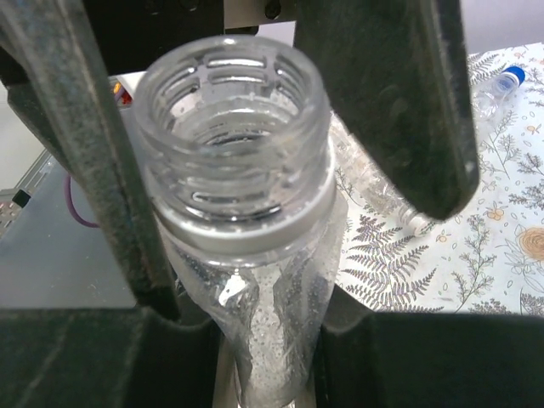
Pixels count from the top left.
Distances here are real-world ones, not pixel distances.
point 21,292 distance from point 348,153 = 22 inches
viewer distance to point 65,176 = 28 inches
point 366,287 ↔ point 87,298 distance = 16 inches
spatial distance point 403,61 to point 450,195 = 1 inch
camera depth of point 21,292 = 21 inches
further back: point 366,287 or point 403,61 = point 366,287
